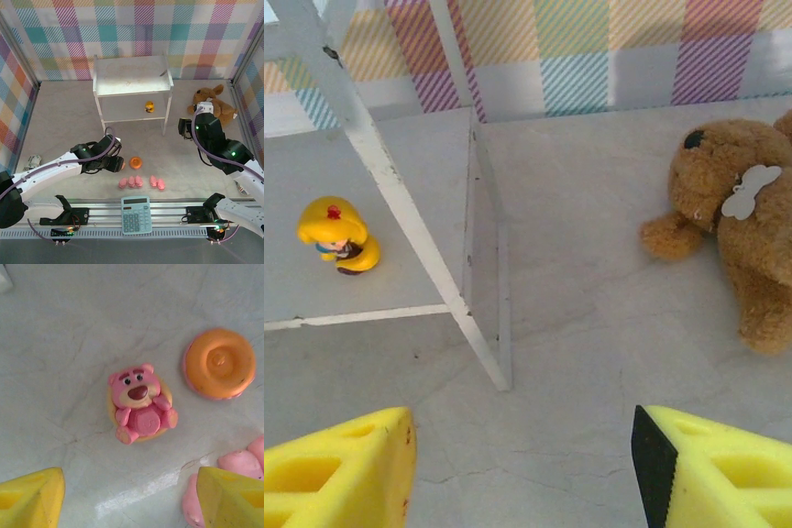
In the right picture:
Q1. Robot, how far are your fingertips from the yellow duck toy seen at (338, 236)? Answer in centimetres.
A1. about 21cm

